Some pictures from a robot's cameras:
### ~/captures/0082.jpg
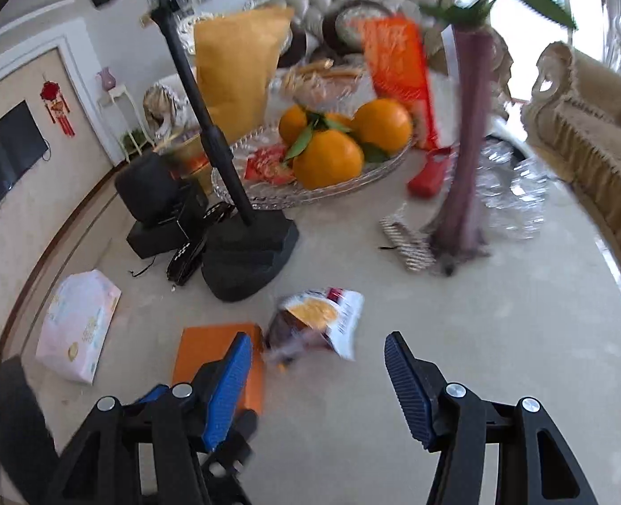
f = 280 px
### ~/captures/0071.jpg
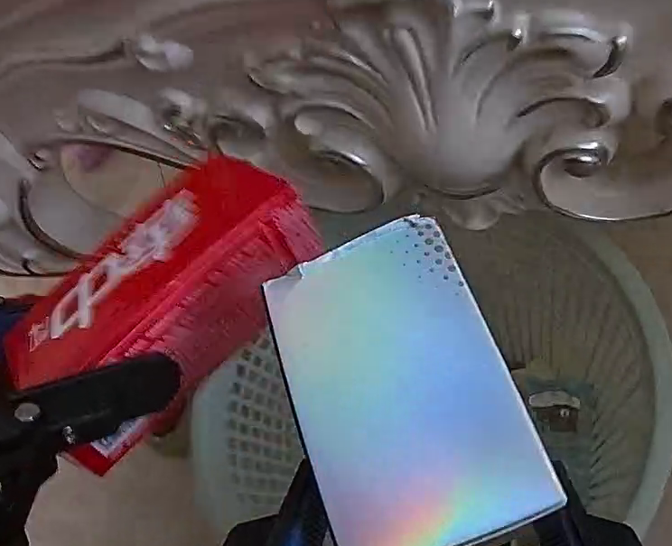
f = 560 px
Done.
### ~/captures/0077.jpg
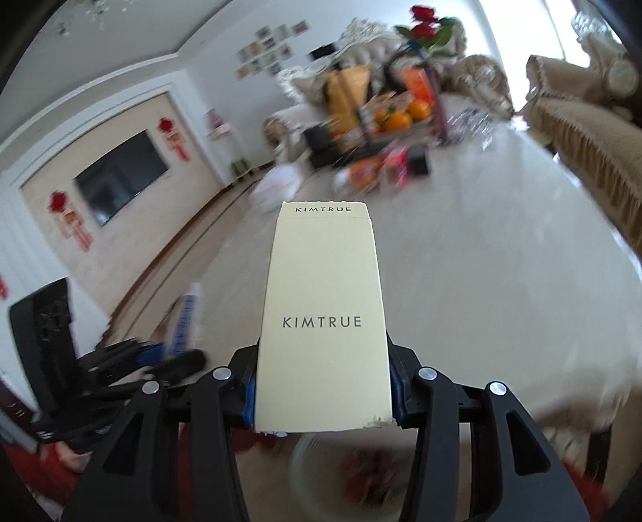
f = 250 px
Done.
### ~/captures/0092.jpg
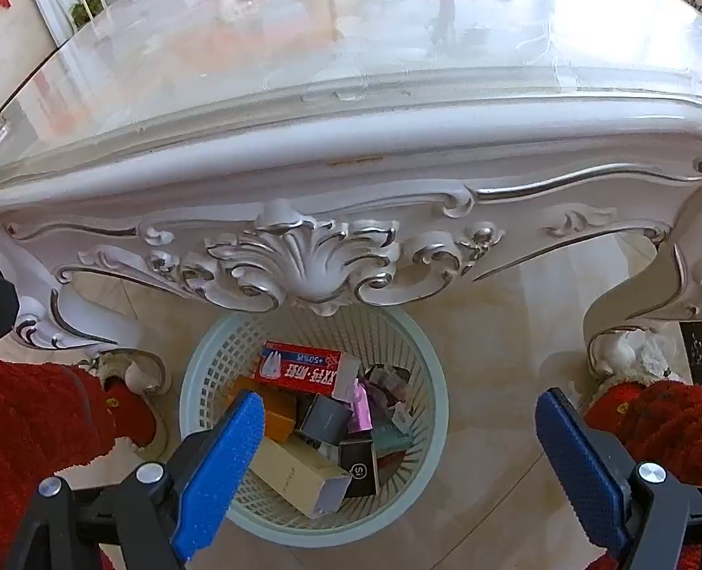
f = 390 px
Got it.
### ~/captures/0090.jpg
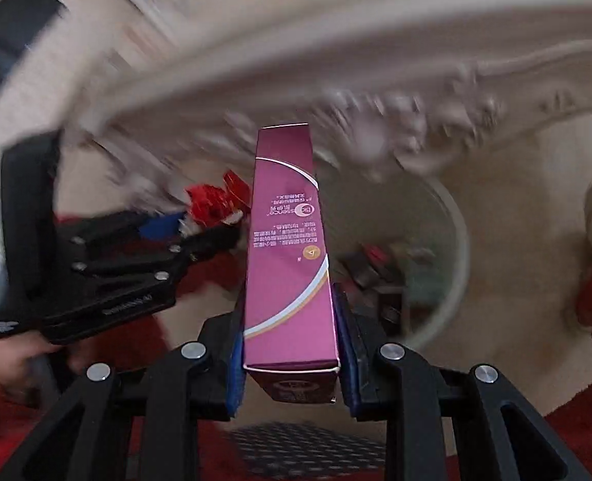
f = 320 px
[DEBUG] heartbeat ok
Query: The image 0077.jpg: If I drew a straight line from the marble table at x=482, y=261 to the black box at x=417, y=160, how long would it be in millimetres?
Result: 249 millimetres
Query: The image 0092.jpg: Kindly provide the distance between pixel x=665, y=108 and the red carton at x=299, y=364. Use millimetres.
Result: 363 millimetres
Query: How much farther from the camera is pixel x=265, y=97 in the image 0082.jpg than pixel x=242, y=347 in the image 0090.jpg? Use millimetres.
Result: 425 millimetres
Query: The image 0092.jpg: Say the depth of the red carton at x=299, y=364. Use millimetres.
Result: 383 millimetres
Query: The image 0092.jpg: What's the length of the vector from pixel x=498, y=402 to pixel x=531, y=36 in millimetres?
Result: 489 millimetres
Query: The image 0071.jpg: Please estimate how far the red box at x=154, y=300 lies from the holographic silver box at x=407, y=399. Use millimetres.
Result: 85 millimetres
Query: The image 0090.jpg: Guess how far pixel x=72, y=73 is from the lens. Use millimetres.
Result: 2137 millimetres
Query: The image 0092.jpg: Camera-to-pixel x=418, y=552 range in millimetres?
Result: 429 millimetres
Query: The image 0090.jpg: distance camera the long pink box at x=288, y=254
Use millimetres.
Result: 105 millimetres
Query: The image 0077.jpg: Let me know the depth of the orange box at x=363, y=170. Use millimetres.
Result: 430 millimetres
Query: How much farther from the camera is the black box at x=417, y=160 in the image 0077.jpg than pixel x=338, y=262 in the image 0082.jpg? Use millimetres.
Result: 133 millimetres
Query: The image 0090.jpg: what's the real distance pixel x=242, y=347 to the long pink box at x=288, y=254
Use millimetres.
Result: 34 millimetres
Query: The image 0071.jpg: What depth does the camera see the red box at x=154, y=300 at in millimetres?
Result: 153 millimetres
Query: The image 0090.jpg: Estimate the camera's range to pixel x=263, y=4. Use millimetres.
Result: 139 millimetres
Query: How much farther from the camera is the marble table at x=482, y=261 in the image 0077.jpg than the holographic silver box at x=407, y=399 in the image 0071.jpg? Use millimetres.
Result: 119 millimetres
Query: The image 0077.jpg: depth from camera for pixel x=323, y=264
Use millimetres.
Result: 102 millimetres
